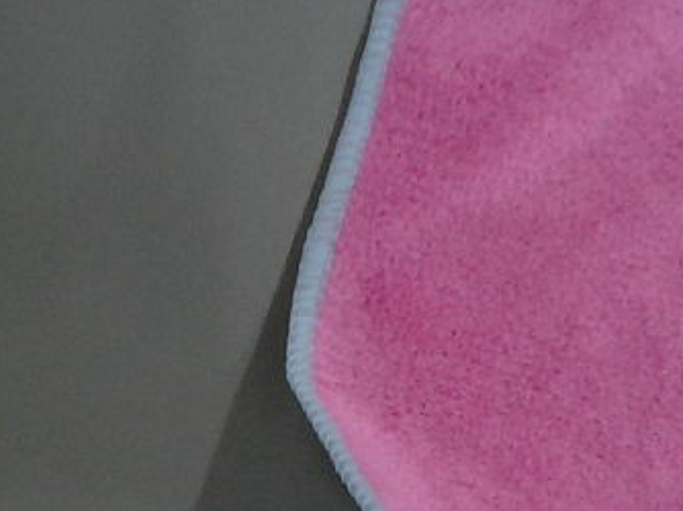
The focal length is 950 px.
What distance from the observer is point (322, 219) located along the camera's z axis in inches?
8.58

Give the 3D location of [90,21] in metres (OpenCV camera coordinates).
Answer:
(-0.051, -0.048, 0.208)

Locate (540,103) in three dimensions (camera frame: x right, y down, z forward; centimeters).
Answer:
(4.9, -3.8, 23.2)

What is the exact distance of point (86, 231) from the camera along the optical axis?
20.7 centimetres

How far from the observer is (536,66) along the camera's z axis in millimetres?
233

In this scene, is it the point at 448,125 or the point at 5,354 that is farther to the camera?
the point at 448,125

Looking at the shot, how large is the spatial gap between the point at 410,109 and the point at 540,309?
2.29 inches

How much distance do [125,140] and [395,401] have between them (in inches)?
3.24

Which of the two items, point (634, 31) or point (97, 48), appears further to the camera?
point (634, 31)

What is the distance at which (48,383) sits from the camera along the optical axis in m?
0.20

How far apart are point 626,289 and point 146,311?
118mm

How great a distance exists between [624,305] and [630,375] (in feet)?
0.06

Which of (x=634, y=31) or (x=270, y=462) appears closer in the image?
(x=270, y=462)

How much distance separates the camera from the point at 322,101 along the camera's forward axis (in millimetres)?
221

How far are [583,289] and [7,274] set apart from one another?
0.13 meters

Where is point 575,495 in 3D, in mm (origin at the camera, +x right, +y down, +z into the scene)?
(59, 61, 232)

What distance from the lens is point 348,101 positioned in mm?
222

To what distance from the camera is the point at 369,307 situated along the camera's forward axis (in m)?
0.22

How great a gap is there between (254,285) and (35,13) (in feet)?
0.23

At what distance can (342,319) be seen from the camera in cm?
21.8

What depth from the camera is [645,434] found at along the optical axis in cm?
23.9
